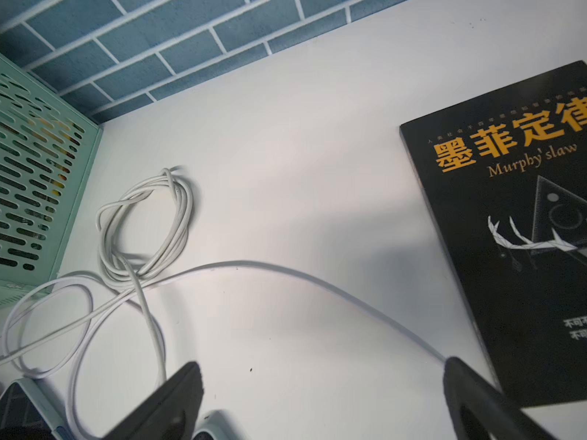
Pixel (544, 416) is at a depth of 12.4cm.
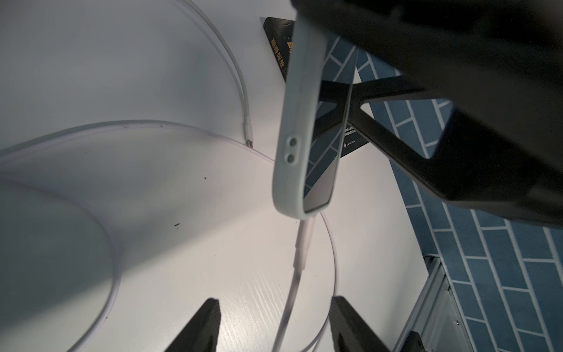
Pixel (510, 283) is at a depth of 40.2cm.
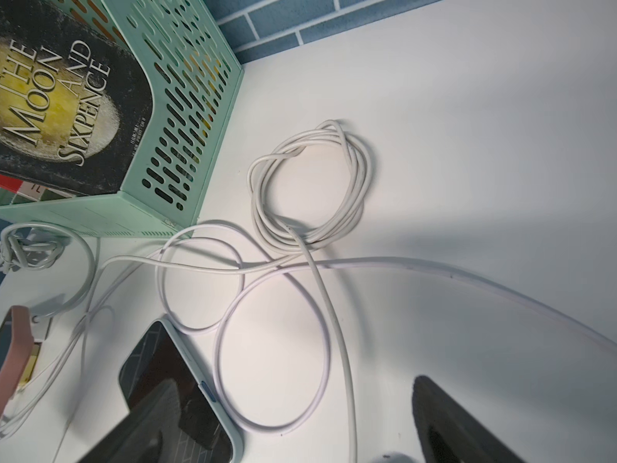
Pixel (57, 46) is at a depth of 22.4cm.
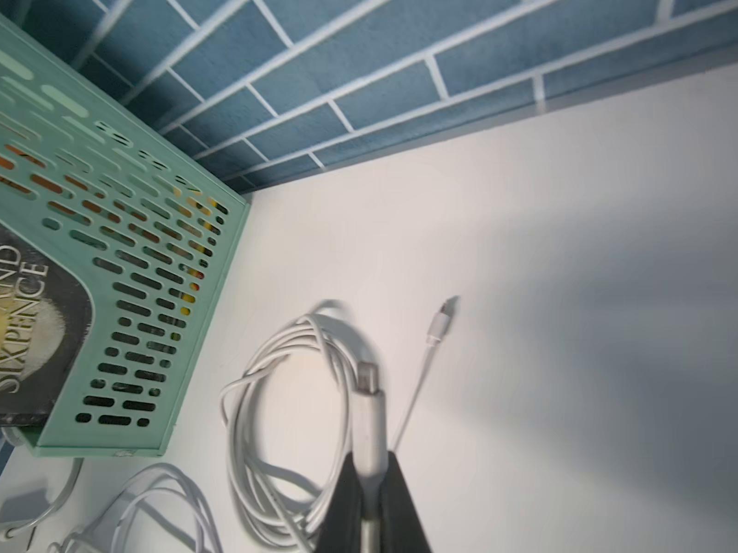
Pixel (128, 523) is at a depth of 26.5cm.
